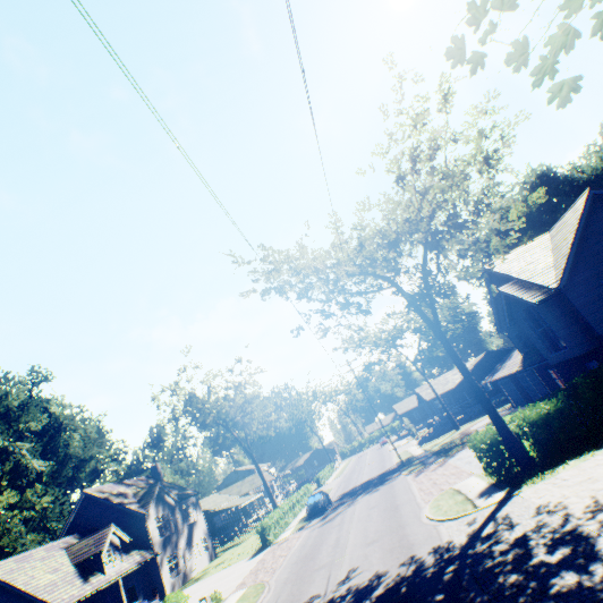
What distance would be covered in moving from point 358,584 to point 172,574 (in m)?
27.3

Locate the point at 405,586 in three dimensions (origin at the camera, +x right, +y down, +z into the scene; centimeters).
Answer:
(327, 904, 1127)

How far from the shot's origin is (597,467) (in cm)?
1318

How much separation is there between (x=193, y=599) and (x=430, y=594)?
2172 centimetres

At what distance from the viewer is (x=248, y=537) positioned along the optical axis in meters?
41.3

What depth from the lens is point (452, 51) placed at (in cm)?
389

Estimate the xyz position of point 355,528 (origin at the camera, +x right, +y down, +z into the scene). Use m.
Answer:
(3.20, 13.67, 21.39)

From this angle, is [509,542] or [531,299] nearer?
[509,542]

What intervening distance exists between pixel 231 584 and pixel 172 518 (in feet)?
50.3

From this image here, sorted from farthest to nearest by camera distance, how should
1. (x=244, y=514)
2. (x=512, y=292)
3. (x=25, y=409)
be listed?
(x=244, y=514), (x=25, y=409), (x=512, y=292)

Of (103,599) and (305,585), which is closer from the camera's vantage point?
(305,585)

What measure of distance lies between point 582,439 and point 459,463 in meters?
9.72

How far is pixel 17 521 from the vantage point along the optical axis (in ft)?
155

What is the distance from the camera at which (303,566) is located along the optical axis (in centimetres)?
1898

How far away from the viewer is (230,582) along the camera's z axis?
23.7 meters

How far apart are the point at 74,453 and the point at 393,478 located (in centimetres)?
5236

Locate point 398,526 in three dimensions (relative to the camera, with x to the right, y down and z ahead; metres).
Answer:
(4.77, 11.17, 17.72)

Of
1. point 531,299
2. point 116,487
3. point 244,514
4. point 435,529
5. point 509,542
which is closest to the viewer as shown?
point 509,542

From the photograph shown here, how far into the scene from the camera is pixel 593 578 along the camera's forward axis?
760cm

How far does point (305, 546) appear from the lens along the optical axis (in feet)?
75.5

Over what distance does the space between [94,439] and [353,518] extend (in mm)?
60764

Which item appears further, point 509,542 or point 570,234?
point 570,234

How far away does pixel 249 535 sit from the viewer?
42770mm
